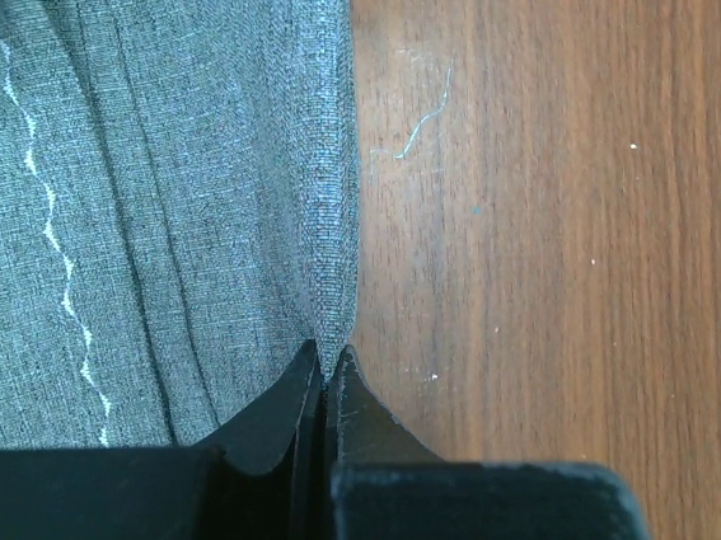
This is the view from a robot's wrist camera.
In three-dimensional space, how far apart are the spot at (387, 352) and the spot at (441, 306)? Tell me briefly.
About 2.7 cm.
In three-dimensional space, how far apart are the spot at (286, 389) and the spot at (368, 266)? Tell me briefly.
About 8.7 cm.
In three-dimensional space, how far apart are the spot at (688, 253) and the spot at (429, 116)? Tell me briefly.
About 12.2 cm.
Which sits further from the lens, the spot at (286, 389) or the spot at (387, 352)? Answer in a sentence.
The farther one is the spot at (387, 352).
